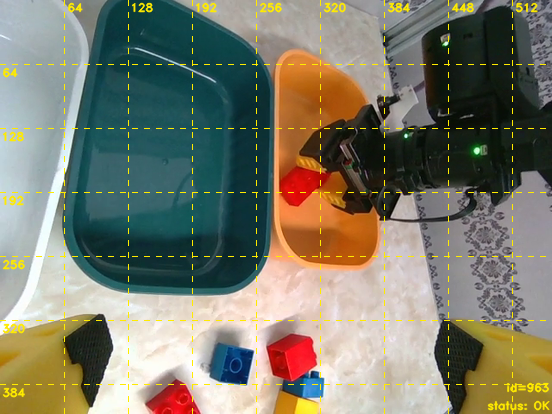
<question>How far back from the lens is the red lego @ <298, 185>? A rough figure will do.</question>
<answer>Approx. 0.39 metres</answer>
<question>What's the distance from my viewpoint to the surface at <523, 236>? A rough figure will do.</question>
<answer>Approx. 0.55 metres</answer>
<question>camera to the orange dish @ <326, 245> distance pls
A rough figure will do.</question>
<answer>Approx. 0.44 metres</answer>
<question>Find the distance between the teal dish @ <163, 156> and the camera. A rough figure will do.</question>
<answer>Approx. 0.33 metres</answer>
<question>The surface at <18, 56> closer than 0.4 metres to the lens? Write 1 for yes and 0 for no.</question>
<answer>1</answer>
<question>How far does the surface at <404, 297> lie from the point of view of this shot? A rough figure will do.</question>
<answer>Approx. 0.53 metres</answer>
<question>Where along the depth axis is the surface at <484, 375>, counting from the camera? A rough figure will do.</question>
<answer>Approx. 0.07 metres</answer>
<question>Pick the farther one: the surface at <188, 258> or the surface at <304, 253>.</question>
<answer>The surface at <304, 253></answer>
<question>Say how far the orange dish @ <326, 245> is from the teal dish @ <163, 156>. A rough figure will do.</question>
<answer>Approx. 0.23 metres</answer>
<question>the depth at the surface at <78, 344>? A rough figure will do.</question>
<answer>Approx. 0.08 metres</answer>
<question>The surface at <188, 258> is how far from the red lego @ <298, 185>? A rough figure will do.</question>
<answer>Approx. 0.15 metres</answer>
